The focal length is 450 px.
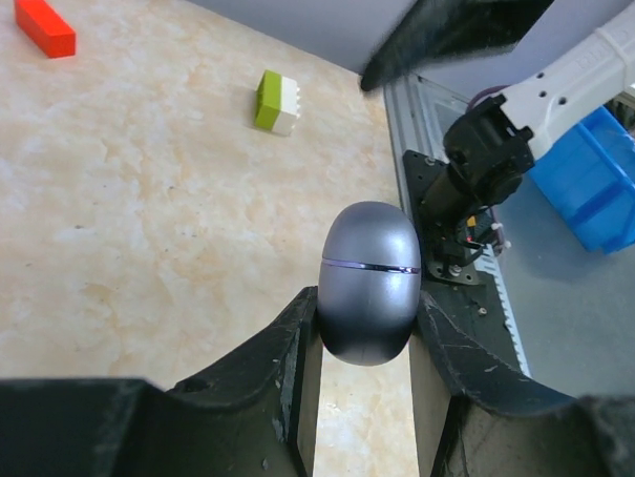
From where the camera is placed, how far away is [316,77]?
620 mm

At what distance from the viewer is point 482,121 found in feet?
1.43

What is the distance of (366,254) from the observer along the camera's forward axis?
0.363ft

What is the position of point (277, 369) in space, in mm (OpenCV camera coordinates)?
(-7, 24, 84)

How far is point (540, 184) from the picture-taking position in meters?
0.69

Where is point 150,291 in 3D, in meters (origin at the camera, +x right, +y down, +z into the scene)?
(-0.123, 0.040, 0.352)

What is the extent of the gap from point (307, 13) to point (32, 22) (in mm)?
369

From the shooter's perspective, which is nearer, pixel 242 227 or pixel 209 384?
pixel 209 384

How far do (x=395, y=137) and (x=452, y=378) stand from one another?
22.39 inches

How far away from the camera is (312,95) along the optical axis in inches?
23.31

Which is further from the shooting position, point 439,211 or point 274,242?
point 439,211

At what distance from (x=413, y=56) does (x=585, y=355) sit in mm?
527

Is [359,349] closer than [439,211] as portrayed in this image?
Yes

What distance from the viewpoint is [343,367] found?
37.9cm

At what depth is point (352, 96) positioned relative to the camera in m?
0.63

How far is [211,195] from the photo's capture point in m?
0.43

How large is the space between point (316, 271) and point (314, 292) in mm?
287

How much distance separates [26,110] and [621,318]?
2.359 feet

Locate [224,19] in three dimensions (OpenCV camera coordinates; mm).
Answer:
(-120, -286, 609)

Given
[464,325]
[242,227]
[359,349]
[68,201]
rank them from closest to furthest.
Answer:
[359,349] → [68,201] → [242,227] → [464,325]

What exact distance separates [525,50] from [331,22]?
0.32 meters

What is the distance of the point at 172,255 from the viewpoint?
1.235 feet

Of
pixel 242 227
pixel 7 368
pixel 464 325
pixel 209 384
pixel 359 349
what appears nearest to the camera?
pixel 209 384
